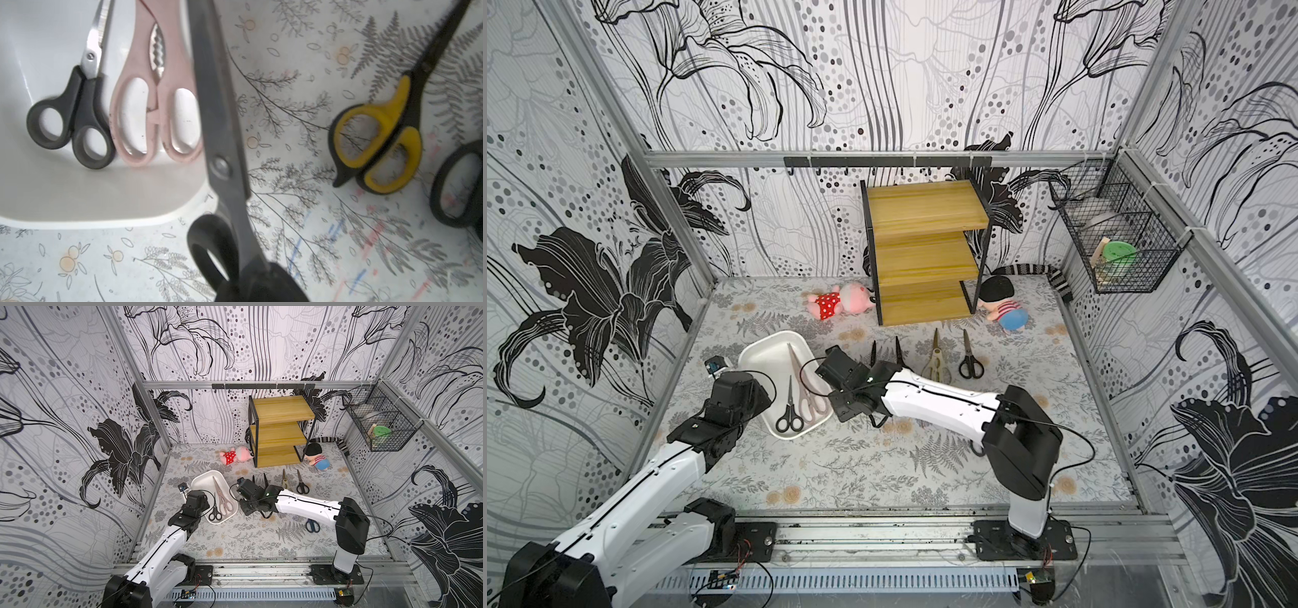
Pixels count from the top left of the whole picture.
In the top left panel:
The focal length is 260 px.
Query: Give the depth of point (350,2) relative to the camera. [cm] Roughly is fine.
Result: Around 20 centimetres
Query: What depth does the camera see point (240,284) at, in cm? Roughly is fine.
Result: Around 10 centimetres
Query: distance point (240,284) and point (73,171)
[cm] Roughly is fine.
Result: Around 16 centimetres
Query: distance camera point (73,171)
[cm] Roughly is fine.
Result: Around 19 centimetres
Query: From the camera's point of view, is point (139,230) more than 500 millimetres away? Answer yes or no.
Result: No
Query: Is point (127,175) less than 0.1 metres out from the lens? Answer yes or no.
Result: No
